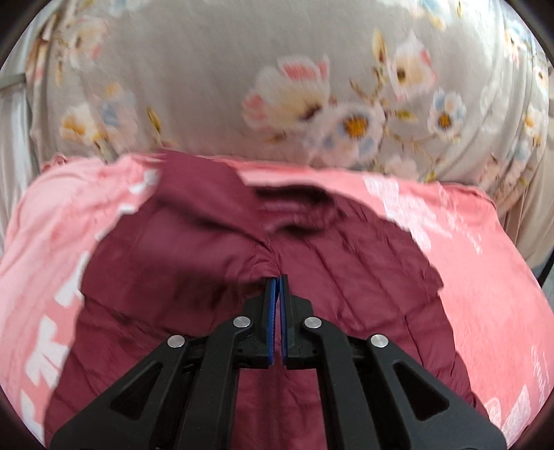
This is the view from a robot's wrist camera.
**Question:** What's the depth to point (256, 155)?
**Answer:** Maybe 48.6 cm.

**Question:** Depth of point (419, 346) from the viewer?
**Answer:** Depth: 16.2 cm.

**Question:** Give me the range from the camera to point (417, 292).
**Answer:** Point (417, 292) sits about 21.5 cm away.

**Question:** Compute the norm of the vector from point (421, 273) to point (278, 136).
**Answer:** Roughly 38.7 cm.

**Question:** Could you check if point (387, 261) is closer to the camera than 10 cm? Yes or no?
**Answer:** no

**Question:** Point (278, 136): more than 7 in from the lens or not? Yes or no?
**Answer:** yes

